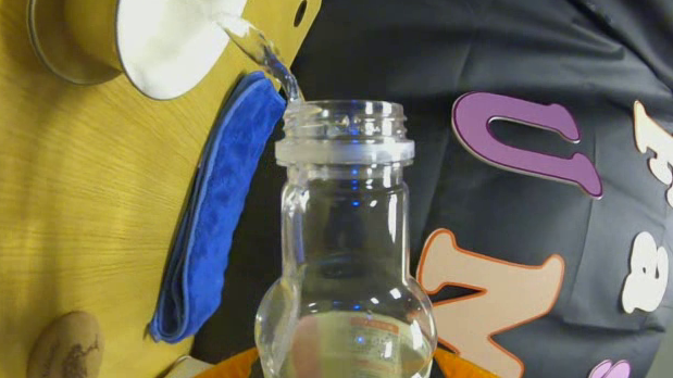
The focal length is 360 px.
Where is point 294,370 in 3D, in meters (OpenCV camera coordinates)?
(-0.014, 0.064, 0.094)

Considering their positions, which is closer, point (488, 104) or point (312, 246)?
point (312, 246)

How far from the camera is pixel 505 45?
605mm

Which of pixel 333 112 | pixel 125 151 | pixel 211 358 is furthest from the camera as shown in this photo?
pixel 211 358

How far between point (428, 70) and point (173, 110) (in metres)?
0.513

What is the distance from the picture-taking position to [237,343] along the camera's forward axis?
1.760 ft

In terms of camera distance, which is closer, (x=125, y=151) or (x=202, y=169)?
(x=125, y=151)

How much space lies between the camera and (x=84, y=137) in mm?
162

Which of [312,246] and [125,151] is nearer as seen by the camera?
[312,246]

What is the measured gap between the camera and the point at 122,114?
0.195m

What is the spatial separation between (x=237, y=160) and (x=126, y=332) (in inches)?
10.56

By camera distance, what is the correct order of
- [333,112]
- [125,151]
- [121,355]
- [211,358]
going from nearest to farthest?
[333,112] → [125,151] → [121,355] → [211,358]

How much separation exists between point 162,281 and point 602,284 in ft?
2.893

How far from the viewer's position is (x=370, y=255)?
3.87 inches

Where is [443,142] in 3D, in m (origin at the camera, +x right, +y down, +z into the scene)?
(0.197, -0.098, 0.616)

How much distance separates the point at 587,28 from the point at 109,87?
2.929 ft

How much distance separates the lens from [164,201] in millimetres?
309

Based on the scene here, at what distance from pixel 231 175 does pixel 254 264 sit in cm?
22.3

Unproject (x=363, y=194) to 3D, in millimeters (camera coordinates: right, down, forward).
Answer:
(7, 2, 94)

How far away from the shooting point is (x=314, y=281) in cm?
9.9

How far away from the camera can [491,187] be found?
0.608 metres

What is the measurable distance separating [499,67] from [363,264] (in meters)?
0.692

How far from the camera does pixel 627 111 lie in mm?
616
